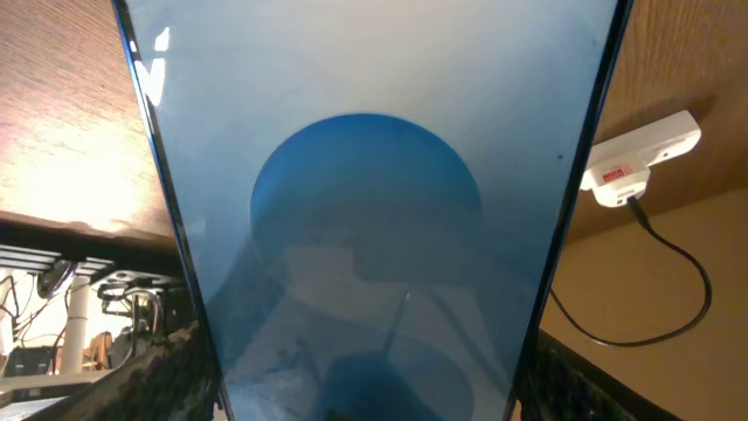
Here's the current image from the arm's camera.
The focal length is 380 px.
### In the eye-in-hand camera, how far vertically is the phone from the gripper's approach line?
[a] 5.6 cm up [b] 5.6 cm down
[a]

